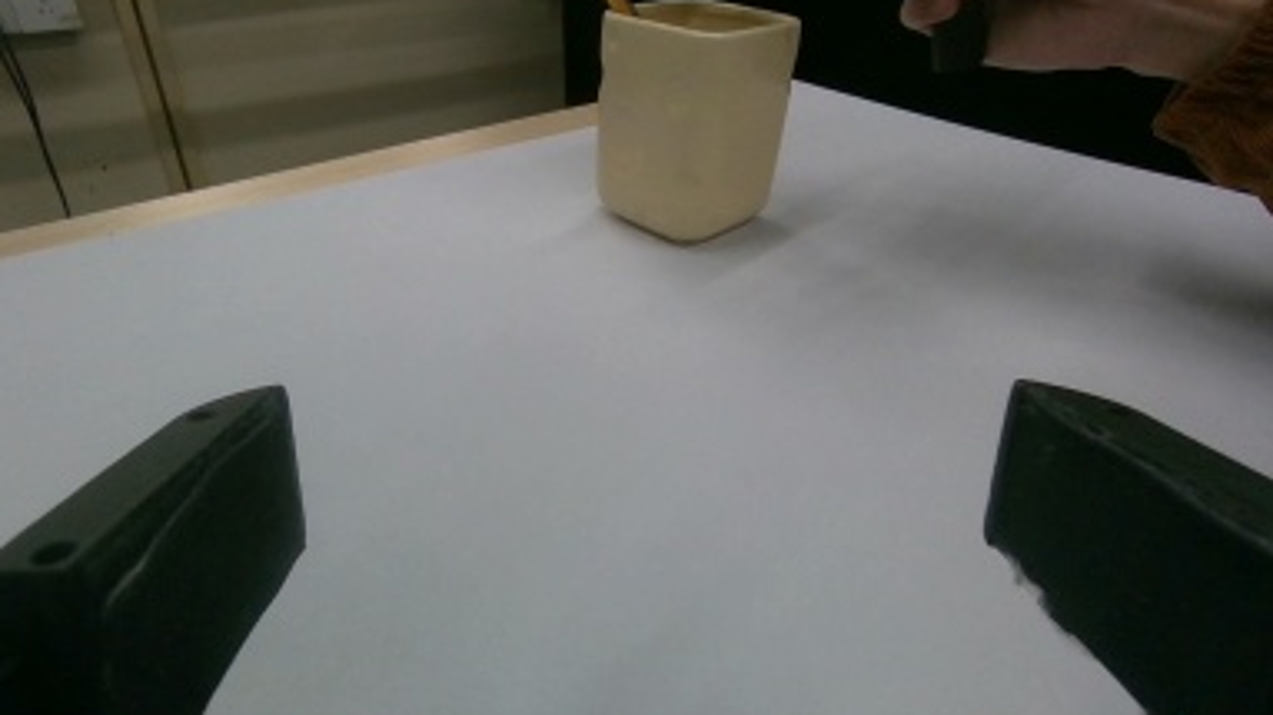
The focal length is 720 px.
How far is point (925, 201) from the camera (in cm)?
46.0
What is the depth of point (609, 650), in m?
0.195
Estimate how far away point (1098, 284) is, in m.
0.375
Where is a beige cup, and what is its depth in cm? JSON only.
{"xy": [696, 54], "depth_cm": 33.7}
